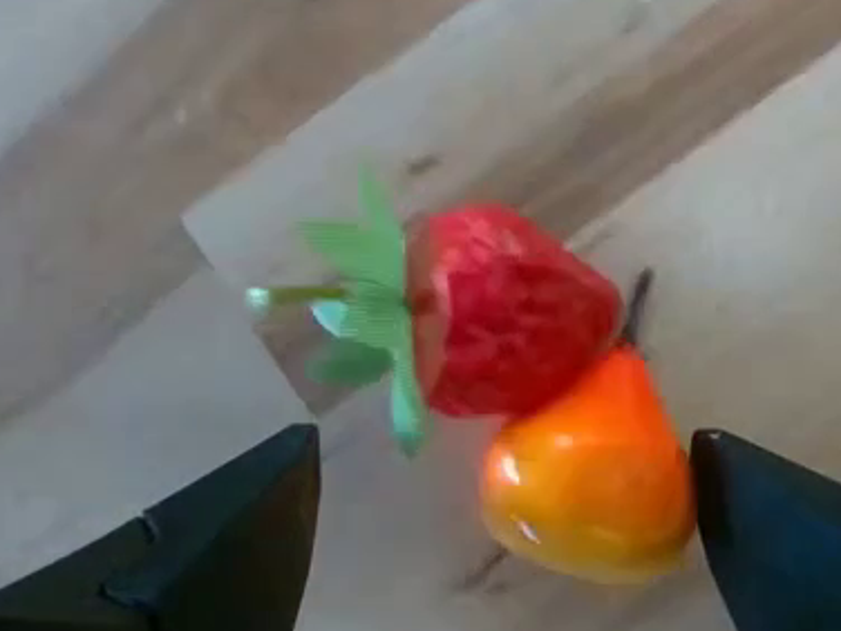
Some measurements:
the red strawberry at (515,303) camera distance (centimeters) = 9.6
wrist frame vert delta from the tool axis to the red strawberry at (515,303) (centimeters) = 2.7 up
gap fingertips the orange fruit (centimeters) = 1.9
